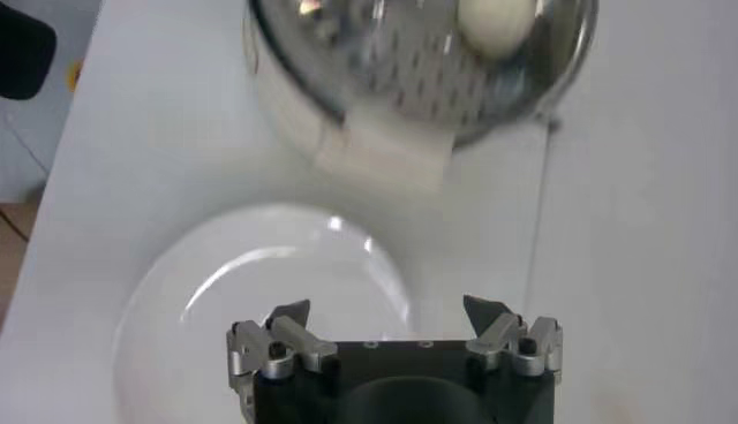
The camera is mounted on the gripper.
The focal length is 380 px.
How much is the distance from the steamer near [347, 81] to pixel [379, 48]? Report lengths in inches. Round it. 2
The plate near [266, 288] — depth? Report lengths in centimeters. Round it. 42
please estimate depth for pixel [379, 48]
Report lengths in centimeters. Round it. 32
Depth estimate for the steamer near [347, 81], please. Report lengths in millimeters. 306
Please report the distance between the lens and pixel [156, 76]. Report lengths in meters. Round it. 0.39
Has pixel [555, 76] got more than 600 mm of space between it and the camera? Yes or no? No
